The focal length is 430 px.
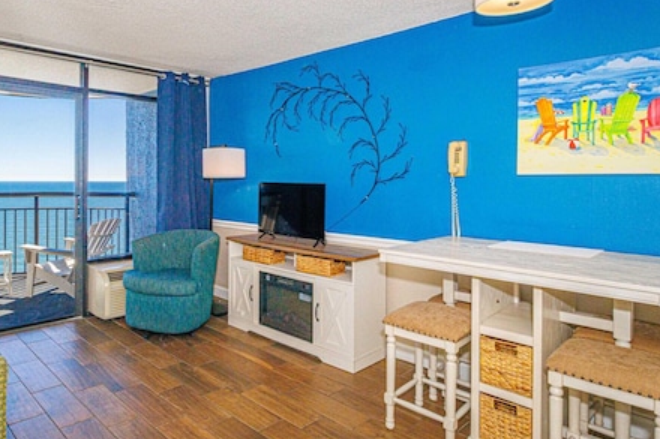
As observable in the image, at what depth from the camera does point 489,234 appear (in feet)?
9.90

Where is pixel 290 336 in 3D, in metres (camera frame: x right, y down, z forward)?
(-0.34, 0.93, 3.51)

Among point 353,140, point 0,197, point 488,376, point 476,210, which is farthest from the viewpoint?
point 0,197

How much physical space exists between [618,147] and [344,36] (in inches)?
78.4

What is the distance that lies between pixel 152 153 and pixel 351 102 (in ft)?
7.26

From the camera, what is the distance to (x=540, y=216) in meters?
2.82

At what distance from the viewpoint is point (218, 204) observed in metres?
4.90

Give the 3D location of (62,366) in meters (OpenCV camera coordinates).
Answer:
(-1.94, 1.06, 2.98)

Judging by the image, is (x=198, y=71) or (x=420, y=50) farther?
(x=198, y=71)

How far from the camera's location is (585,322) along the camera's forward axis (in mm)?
2262

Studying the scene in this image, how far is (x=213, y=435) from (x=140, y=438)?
38 centimetres

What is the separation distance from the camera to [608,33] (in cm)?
254

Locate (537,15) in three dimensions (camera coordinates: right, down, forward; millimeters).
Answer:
(1249, -1253, 2733)

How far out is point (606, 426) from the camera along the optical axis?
2.64 metres

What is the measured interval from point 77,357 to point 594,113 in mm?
3814

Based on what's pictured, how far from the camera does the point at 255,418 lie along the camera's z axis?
2504mm

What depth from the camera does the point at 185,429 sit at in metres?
2.35

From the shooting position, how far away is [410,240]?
337 cm

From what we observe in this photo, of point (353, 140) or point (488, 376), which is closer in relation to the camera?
point (488, 376)

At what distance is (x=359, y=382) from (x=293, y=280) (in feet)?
2.93

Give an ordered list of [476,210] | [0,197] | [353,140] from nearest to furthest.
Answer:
[476,210], [353,140], [0,197]

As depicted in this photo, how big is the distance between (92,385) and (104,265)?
165 cm

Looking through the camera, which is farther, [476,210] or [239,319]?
[239,319]
